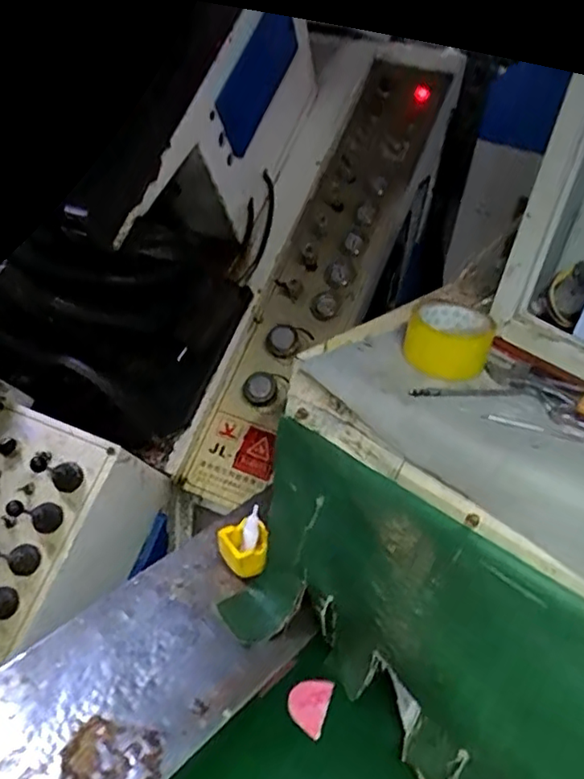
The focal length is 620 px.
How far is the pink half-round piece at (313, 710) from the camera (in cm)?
74.8
